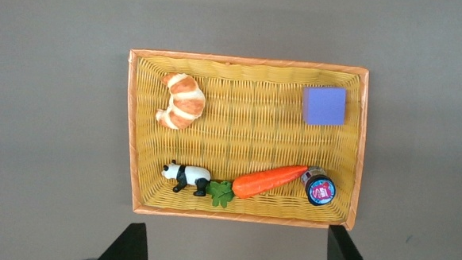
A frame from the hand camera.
Suppose you drive the end effector forward by 30 centimetres. Would you still come up short of the orange-yellow tray near (246, 215)? yep
